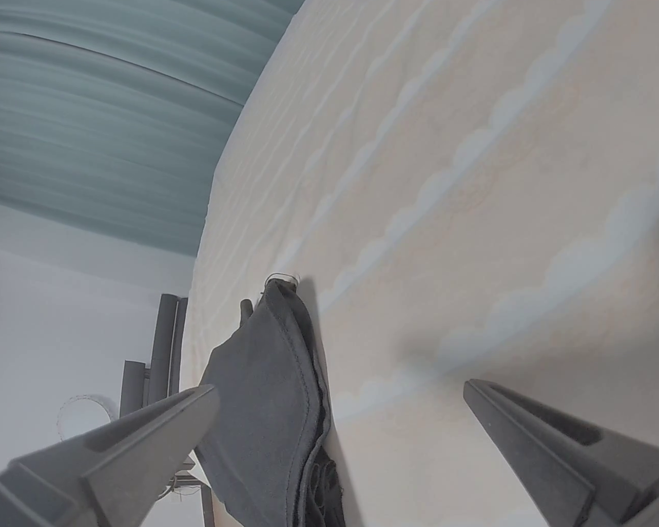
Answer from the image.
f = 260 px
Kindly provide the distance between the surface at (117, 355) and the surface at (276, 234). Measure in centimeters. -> 243.1 centimeters.
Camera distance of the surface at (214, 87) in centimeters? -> 130.4 centimeters.
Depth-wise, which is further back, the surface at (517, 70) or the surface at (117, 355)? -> The surface at (117, 355).
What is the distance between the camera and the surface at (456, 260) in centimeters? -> 11.5 centimeters.
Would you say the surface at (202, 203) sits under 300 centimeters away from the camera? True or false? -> True.
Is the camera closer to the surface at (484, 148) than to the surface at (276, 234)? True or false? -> True.
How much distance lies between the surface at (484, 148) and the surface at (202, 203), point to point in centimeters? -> 224.6 centimeters.
